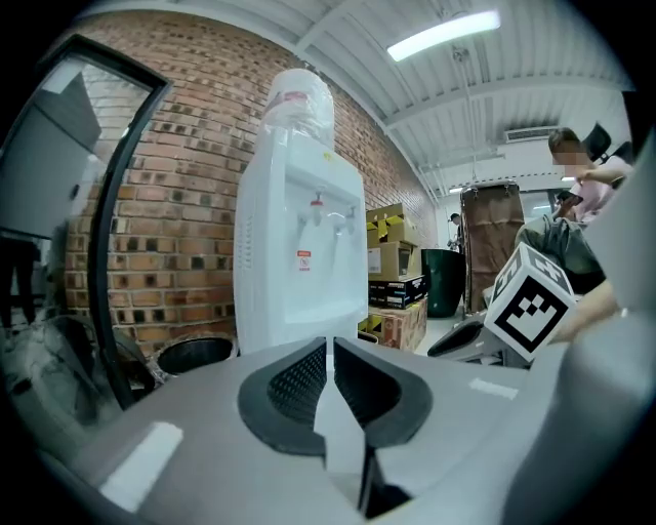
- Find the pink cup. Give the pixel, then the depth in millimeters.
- not in frame
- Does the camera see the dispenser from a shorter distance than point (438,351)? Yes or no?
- no
